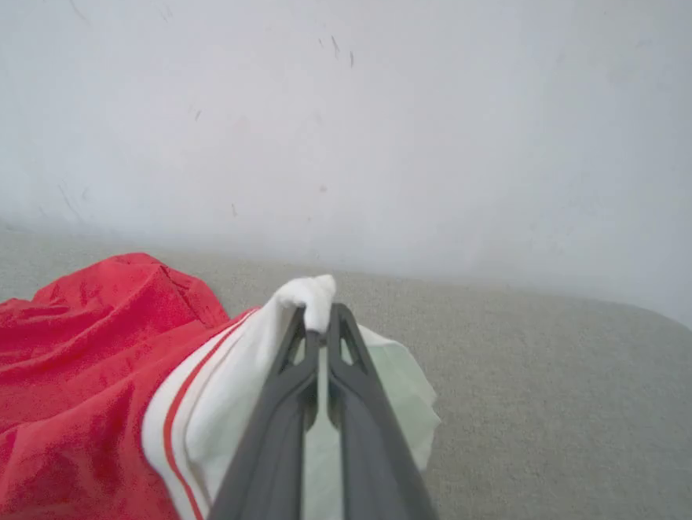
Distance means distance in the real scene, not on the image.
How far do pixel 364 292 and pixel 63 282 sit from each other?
29.4 centimetres

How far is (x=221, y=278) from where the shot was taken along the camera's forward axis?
1.312ft

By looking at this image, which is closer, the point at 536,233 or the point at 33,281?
the point at 33,281

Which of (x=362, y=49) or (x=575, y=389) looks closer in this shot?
(x=575, y=389)

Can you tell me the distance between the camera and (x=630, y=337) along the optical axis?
0.40m

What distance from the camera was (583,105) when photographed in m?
0.39

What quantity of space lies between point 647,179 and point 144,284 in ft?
1.71

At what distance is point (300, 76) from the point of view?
41.0cm

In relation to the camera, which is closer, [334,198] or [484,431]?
[484,431]

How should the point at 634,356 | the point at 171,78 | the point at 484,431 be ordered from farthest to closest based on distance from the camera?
the point at 171,78, the point at 634,356, the point at 484,431

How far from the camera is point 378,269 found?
557 mm

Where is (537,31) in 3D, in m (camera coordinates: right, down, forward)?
(0.173, -0.207, 0.360)

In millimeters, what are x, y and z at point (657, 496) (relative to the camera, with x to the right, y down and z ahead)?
(214, 162, 268)

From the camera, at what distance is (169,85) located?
433 millimetres

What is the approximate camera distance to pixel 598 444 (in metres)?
0.29

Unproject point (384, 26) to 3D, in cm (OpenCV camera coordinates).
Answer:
(3.6, -22.3, 37.3)

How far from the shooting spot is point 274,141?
459 mm

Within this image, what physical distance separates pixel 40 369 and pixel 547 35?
0.51 m

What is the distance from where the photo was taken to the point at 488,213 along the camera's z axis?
0.48 metres

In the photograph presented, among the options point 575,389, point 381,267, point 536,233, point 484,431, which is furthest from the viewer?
point 381,267

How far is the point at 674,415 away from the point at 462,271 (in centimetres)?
26.6

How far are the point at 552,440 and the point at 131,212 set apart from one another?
0.57 meters

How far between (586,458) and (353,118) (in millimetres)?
370
